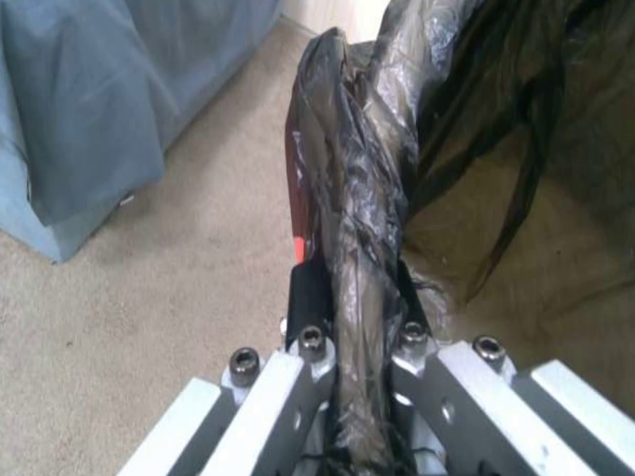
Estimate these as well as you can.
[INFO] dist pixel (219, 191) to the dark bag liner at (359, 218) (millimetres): 527
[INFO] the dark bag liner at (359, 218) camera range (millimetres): 112
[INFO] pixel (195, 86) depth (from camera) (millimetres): 470
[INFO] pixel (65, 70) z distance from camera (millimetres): 254
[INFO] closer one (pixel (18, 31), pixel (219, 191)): pixel (18, 31)
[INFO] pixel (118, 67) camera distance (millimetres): 290
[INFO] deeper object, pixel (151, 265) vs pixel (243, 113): pixel (243, 113)
